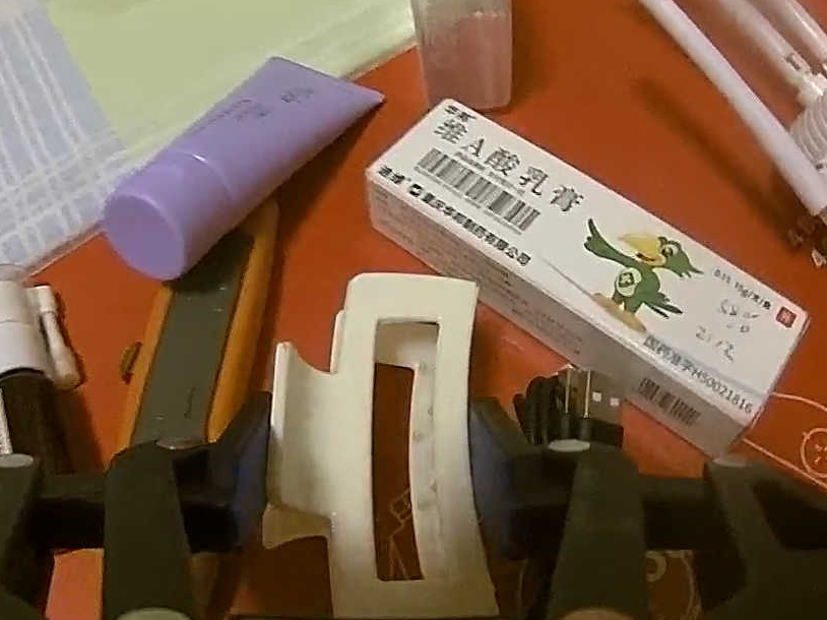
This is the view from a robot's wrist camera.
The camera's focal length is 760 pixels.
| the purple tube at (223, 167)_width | 2.9 cm. |
